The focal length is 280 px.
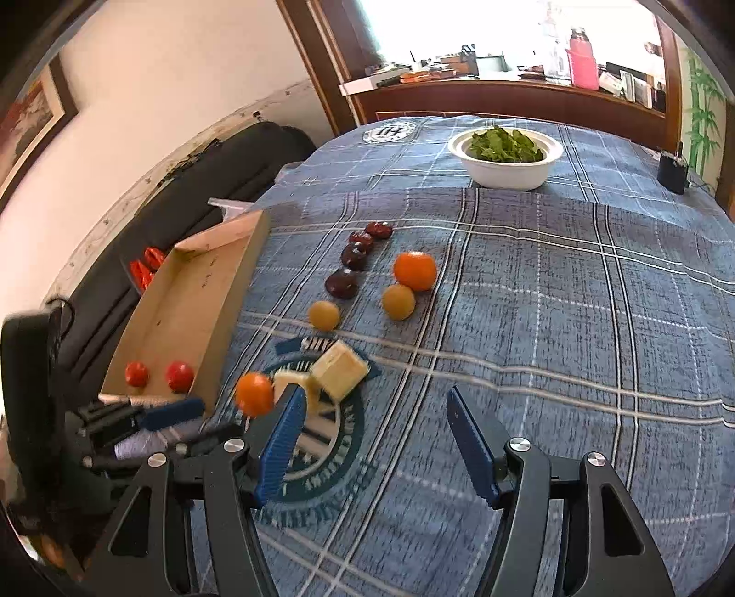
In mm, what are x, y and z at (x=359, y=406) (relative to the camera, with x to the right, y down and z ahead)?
(-11, 62, 189)

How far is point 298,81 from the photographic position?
1.168 meters

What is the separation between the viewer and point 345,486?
6.08 inches

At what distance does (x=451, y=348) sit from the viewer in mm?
195

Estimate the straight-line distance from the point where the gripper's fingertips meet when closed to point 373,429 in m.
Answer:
0.059

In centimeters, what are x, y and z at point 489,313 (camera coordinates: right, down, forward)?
(8.7, -0.2, 20.3)

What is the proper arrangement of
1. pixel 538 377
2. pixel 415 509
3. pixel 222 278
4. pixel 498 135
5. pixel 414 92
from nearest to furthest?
1. pixel 415 509
2. pixel 538 377
3. pixel 498 135
4. pixel 222 278
5. pixel 414 92

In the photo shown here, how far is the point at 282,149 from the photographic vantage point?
1.110 metres

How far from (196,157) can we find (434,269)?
139.1cm

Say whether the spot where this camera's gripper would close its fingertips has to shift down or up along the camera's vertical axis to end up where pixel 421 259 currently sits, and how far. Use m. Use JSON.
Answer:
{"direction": "up", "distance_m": 0.081}

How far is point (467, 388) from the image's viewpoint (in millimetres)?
173

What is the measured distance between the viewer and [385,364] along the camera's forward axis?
0.204 meters

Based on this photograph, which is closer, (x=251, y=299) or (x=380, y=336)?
(x=380, y=336)

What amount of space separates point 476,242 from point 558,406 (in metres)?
0.169

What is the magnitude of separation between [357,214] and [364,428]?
0.272m

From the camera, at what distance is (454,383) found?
0.178m

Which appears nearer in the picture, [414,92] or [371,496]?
[371,496]

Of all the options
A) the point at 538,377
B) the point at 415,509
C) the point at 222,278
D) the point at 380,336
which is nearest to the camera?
the point at 415,509

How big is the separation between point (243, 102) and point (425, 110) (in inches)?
39.38

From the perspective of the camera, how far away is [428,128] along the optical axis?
1.644ft

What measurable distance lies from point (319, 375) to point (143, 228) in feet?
4.062

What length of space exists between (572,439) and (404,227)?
0.847 ft

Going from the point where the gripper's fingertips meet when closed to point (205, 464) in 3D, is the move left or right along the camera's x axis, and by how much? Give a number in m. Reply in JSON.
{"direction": "left", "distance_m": 0.048}

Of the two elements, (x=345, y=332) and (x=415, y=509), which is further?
(x=345, y=332)

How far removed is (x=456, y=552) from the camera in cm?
10.9

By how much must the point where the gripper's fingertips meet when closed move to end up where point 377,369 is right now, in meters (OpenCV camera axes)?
(0.001, 0.002, 0.074)

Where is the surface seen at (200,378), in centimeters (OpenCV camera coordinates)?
(-15.0, 5.4, 20.6)
